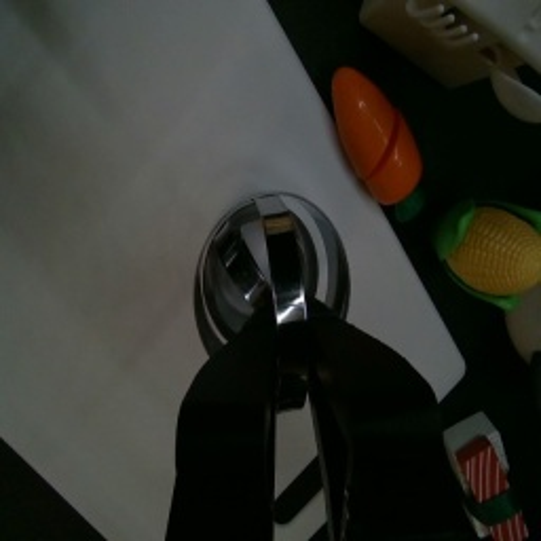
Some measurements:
The distance from the camera to the orange toy at (381, 138) is 20.2 centimeters.
In camera coordinates, point (214, 163) has a depth of 21.9 centimeters.
The distance between the lens and point (411, 214) is 22.2 centimeters.
Measured from the camera, point (303, 180) is 22.7 centimeters away.
